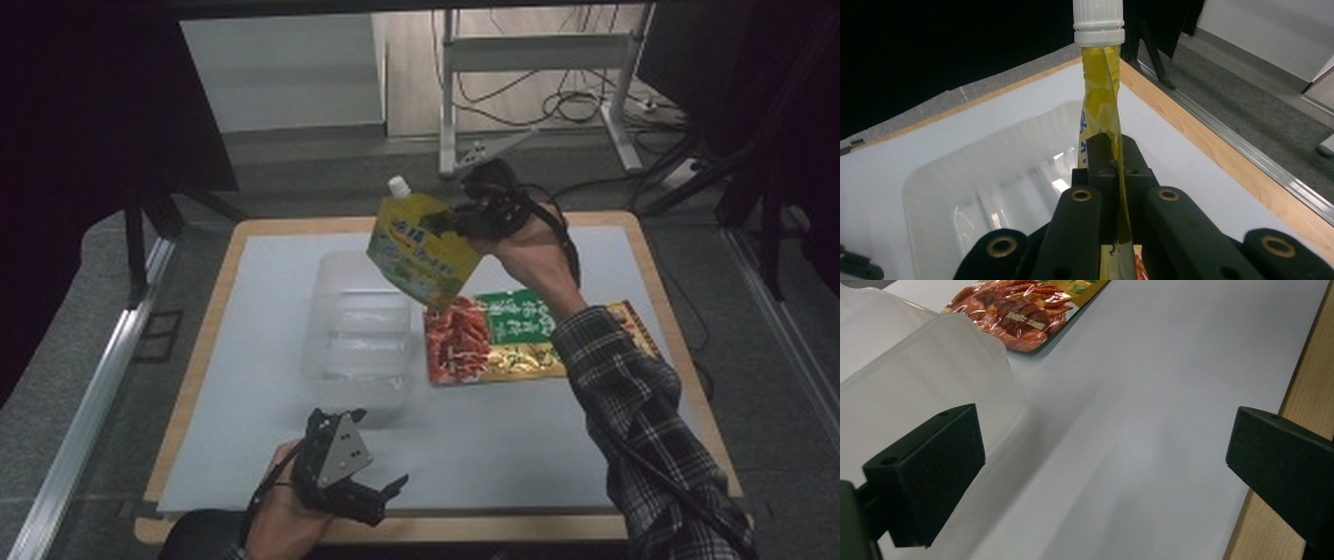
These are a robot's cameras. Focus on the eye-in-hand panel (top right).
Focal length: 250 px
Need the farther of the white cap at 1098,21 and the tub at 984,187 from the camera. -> tub
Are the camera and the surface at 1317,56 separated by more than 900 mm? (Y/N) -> Y
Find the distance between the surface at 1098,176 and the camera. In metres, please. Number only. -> 0.079
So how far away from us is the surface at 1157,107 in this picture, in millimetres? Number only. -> 476
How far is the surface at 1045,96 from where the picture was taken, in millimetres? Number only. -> 481
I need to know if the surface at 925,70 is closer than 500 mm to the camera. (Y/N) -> N
